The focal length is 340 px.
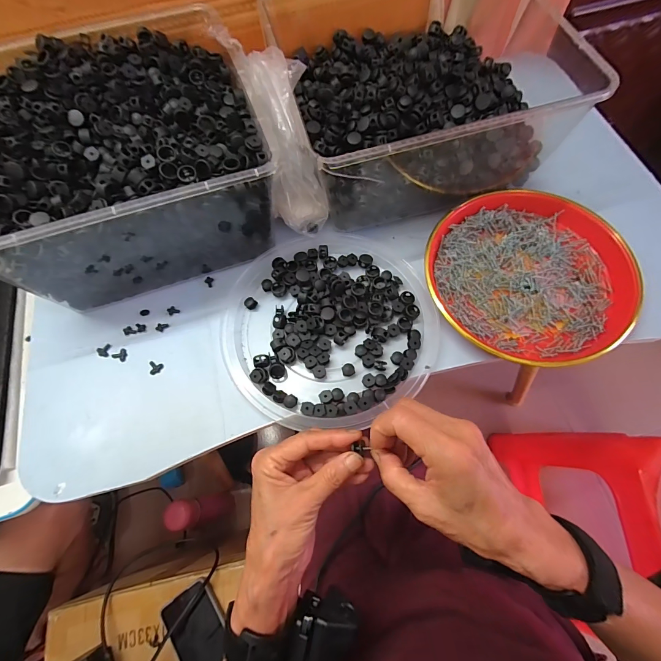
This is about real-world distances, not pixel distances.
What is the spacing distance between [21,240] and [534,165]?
52.4 centimetres

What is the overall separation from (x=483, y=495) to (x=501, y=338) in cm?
21.2

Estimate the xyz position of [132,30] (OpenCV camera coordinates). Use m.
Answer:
(-0.235, -0.354, 0.403)

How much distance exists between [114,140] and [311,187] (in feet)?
0.687

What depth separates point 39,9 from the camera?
37.9 cm

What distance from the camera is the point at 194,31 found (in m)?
0.418

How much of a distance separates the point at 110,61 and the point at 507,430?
1.169m

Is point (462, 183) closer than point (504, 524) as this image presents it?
No

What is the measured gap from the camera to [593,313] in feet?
1.227

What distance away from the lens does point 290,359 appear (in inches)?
14.53

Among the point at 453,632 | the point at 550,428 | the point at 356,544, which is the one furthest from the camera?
the point at 550,428

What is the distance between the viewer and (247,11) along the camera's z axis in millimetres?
428

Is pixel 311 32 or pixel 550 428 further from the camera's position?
pixel 550 428

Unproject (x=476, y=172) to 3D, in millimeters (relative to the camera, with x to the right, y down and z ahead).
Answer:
(170, -183, 396)

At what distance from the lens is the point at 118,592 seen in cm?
51.4

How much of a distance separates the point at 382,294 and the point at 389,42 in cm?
36.7

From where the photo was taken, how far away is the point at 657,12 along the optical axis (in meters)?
0.764

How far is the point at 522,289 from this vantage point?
0.389 metres

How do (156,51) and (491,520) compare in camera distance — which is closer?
(491,520)

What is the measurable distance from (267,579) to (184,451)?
16.0cm

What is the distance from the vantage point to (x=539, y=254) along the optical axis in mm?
405

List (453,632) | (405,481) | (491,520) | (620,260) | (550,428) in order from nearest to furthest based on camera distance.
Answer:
(491,520) → (405,481) → (453,632) → (620,260) → (550,428)

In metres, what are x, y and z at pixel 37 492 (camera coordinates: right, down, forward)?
(-0.281, 0.155, 0.326)
